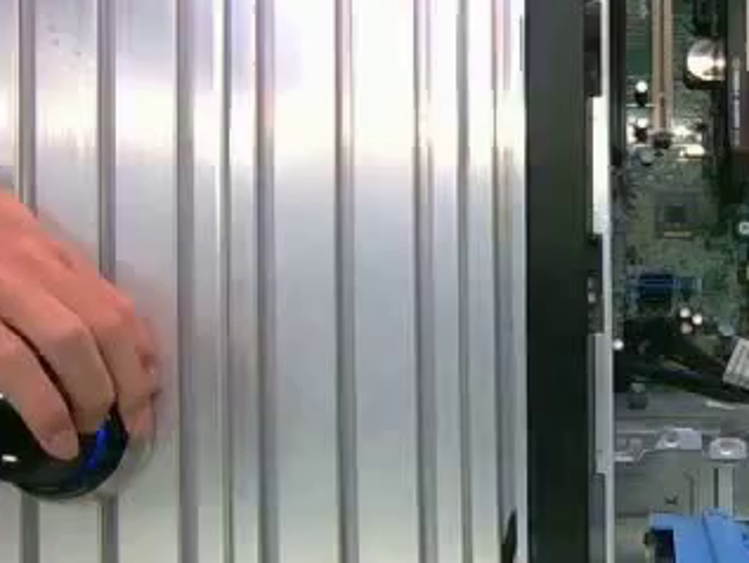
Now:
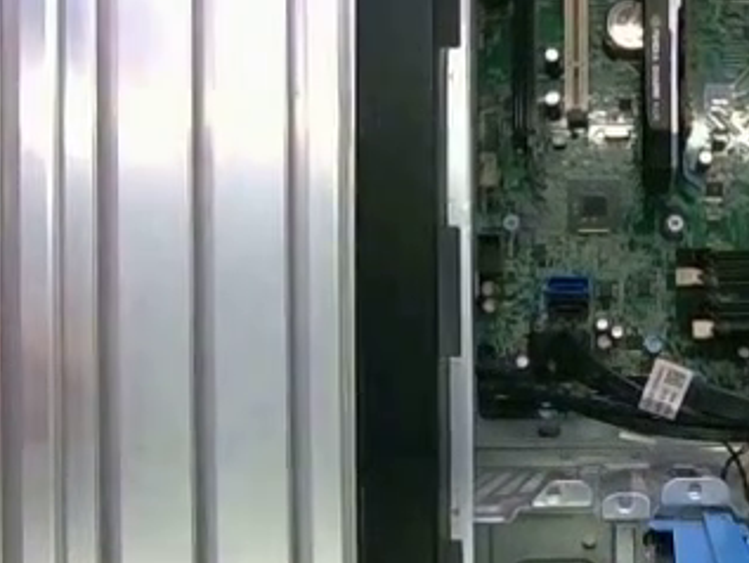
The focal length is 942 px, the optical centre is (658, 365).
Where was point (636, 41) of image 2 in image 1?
[712, 74]
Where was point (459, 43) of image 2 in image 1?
[601, 93]
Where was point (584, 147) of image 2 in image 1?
[668, 164]
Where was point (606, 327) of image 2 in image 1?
[687, 315]
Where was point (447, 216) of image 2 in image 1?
[593, 226]
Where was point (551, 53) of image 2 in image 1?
[641, 85]
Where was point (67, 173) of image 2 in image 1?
[232, 184]
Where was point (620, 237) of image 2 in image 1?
[698, 240]
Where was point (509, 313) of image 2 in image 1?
hidden
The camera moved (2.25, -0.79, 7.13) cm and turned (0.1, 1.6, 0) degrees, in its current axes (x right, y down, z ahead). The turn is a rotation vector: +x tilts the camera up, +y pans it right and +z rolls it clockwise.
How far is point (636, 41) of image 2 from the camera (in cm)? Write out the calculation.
In image 1: (712, 74)
Lens distortion: small
With the camera's turn undone = (712, 74) rotated by (-0.1, -1.6, 0) degrees = (686, 76)
Parallax in x = 686 − 636 = 50 px
Pixels from centre = 686 − 658 = 28 px
Depth = (focal length × move right − pixels from centre × move ahead) / parallax = (942 × 2.25 − 28 × 7.13) / 50 = (2119.5 − 199.64) / 50 = 1919.86 / 50 = 38.4 cm
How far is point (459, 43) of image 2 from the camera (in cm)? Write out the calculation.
In image 1: (601, 93)
Lens distortion: small
With the camera's turn undone = (601, 93) rotated by (-0.1, -1.6, 0) degrees = (575, 94)
Parallax in x = 575 − 459 = 116 px
Pixels from centre = 575 − 658 = -83 px
Depth = (focal length × move right − pixels from centre × move ahead) / parallax = (942 × 2.25 − (-83) × 7.13) / 116 = (2119.5 − (-591.79)) / 116 = 2711.29 / 116 = 23.4 cm
